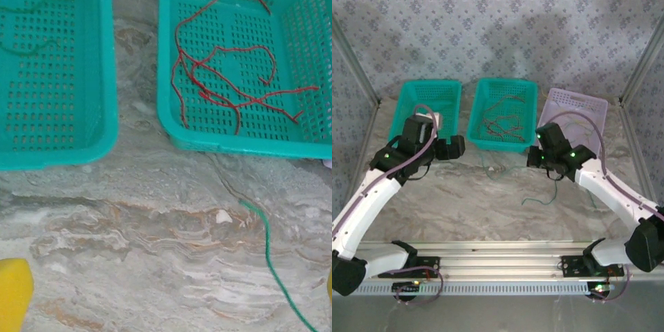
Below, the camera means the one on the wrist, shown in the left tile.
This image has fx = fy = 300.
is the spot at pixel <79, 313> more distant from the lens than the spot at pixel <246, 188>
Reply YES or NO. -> NO.
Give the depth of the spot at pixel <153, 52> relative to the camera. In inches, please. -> 17.5
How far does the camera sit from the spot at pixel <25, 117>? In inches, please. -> 14.6
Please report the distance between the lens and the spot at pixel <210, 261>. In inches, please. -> 14.0
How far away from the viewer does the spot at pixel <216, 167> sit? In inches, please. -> 15.7
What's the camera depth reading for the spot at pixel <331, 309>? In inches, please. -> 14.3
